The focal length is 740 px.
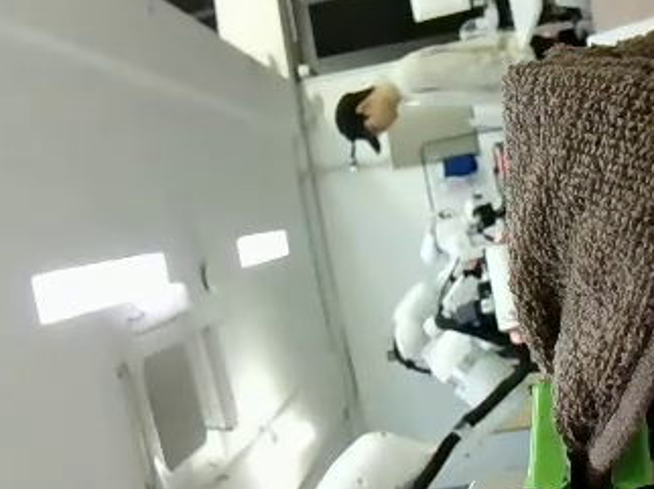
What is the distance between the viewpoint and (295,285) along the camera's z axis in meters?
5.21

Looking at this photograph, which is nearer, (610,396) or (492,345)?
(610,396)

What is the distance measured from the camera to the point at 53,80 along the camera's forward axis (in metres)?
2.89

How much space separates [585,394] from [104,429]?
9.461ft

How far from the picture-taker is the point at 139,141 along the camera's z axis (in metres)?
3.54

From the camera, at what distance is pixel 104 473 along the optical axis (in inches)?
105.29

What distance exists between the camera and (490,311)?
102.8 cm

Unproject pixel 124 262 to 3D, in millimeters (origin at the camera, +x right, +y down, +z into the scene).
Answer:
(-897, 85, 3208)

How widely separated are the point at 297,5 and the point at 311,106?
33.37 inches

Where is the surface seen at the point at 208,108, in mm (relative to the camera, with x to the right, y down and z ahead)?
(-740, -819, 4455)

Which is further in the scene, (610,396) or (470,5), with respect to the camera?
(470,5)

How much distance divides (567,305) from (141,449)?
308.1cm

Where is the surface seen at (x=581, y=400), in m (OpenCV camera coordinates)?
(0.042, 0.027, 0.117)

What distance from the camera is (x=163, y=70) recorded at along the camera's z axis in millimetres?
3933

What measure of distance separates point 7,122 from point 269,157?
287.2 centimetres

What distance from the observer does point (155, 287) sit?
3418mm

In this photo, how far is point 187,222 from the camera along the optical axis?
3.88m

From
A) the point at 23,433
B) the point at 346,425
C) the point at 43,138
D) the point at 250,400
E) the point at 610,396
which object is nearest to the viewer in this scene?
the point at 610,396

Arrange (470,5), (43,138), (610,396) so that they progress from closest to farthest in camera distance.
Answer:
(610,396) < (43,138) < (470,5)

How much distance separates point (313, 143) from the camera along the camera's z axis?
224.96 inches

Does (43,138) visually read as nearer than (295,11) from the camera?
Yes

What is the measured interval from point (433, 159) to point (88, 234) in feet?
10.22

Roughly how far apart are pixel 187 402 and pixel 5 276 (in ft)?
4.33
